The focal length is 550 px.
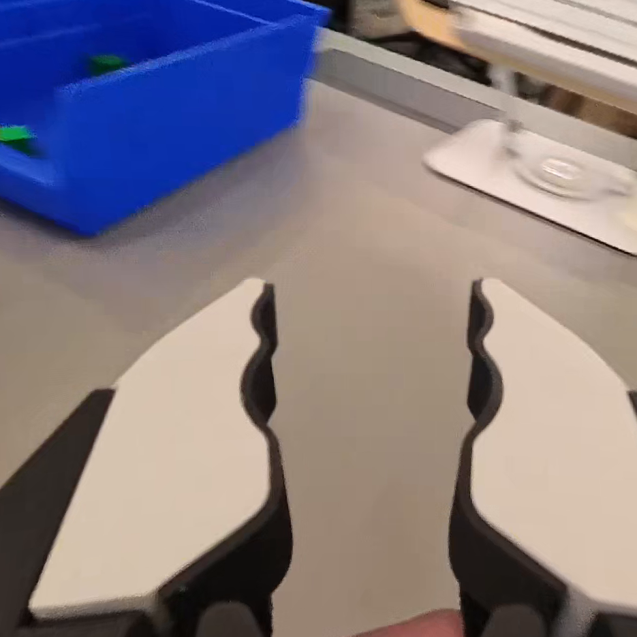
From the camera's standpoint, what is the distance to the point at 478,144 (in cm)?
54.9

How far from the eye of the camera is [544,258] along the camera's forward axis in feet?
1.352

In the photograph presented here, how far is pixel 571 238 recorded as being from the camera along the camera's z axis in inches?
17.28

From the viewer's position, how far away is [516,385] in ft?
0.294

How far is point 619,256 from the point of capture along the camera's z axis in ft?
1.390

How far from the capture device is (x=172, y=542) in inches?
2.73

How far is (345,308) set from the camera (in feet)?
1.147

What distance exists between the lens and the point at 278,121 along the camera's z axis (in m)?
0.513
